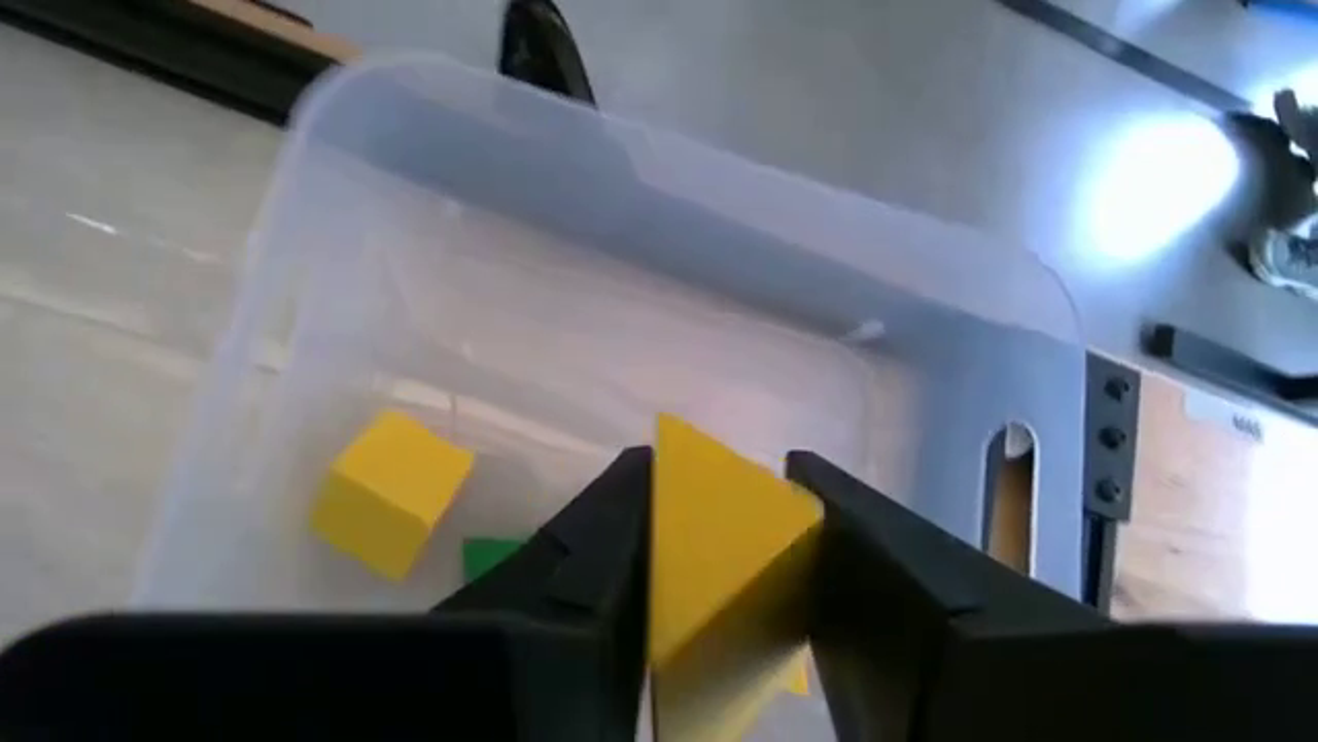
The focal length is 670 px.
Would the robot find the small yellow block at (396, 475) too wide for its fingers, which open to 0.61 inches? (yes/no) Yes.
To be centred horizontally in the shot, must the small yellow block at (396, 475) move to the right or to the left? Right.
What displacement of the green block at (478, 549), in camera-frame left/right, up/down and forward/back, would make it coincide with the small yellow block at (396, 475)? 0.8 inches left, 1.0 inches up and 0.5 inches back.
